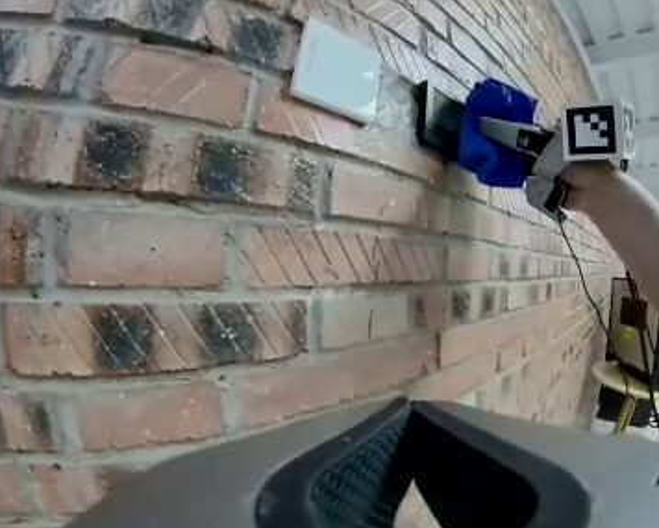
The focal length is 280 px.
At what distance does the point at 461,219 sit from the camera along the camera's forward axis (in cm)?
35.5

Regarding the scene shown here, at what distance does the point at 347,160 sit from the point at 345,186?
2.6 centimetres

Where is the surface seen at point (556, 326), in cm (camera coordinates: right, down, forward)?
(64.3, 19.0, 62.4)

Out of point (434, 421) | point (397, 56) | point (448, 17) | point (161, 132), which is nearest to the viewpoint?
point (434, 421)

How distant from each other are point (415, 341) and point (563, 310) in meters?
0.701

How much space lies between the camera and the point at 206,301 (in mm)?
206

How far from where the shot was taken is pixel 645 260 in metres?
0.197

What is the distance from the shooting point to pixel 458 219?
1.152 ft

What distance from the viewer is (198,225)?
0.662 feet

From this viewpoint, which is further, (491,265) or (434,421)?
(491,265)

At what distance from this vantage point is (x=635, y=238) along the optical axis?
20.3 cm

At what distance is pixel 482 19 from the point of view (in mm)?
385

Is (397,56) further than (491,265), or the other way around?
(491,265)

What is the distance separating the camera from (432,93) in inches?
11.78

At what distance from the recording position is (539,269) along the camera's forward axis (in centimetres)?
52.5

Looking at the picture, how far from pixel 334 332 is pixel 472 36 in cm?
53.6

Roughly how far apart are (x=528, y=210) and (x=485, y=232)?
0.203 m

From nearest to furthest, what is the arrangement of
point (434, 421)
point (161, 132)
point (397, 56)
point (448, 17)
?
point (434, 421) < point (161, 132) < point (397, 56) < point (448, 17)

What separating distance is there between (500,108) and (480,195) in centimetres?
13.6

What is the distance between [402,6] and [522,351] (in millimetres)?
668

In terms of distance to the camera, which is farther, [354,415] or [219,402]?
[219,402]

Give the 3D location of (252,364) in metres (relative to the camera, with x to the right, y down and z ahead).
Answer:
(-0.064, 0.080, 0.223)

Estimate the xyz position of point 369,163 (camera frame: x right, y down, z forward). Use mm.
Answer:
(38, -102, 273)
